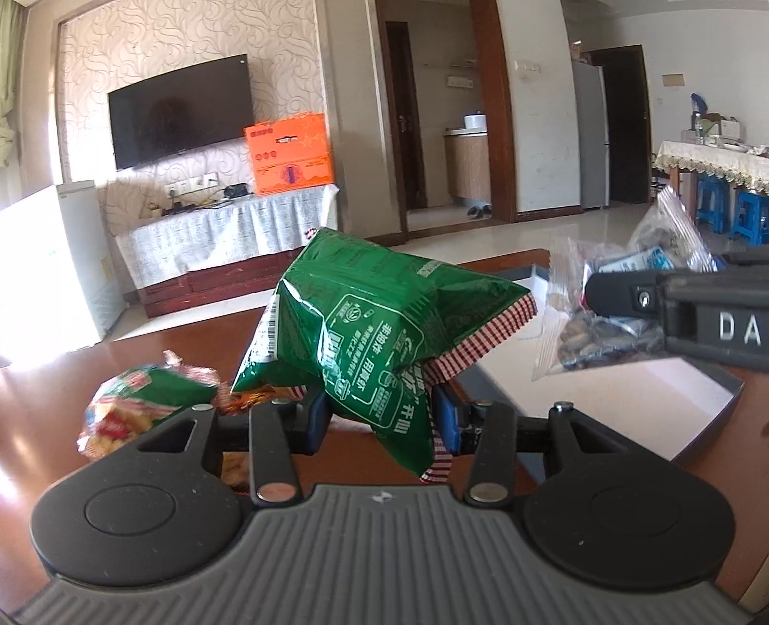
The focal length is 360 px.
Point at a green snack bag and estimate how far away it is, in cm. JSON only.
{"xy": [375, 327], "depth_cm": 11.4}
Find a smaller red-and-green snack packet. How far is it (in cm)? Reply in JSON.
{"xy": [130, 409], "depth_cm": 20.0}
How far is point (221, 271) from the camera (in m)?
1.81
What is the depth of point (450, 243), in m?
2.41
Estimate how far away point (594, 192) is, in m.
3.10
